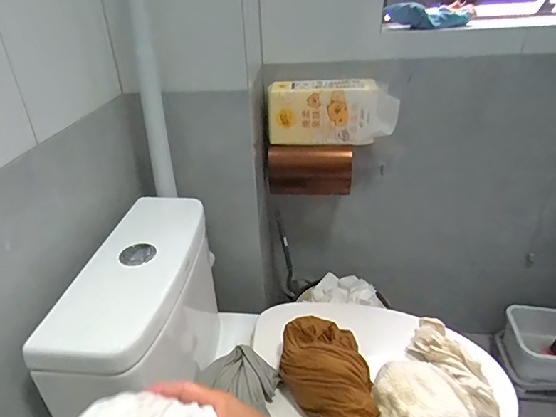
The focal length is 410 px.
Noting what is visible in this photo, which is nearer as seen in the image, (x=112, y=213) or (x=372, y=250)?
(x=112, y=213)

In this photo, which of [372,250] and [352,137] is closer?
[352,137]

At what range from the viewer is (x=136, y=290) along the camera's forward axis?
59.2 cm

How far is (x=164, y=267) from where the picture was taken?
62.3 cm

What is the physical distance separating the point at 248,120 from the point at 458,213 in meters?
0.813

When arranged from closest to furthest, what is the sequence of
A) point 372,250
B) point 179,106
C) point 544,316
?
point 179,106 < point 544,316 < point 372,250

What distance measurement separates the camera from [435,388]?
64.8 cm

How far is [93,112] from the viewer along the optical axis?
0.735m

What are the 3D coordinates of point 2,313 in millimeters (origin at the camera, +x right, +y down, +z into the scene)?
(-374, 143, 543)

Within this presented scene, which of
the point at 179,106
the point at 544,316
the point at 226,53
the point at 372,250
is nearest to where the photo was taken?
the point at 226,53

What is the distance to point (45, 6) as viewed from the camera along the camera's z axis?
0.681 metres

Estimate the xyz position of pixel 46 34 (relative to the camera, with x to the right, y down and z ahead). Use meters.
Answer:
(-0.400, -0.301, 0.694)

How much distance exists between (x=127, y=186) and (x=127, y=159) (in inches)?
2.27

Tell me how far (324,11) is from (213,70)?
0.423 meters

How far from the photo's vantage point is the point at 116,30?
29.46 inches

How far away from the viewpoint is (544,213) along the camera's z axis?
46.54 inches

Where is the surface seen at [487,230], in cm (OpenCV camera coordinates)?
(65.1, 7.0, 130.5)

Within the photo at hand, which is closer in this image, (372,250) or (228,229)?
(228,229)

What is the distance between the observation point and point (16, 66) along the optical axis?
682 mm

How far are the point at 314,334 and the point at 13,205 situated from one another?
19.96 inches

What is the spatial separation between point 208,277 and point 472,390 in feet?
1.679

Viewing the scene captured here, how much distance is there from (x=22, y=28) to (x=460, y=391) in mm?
921

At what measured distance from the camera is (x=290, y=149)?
1.016 metres
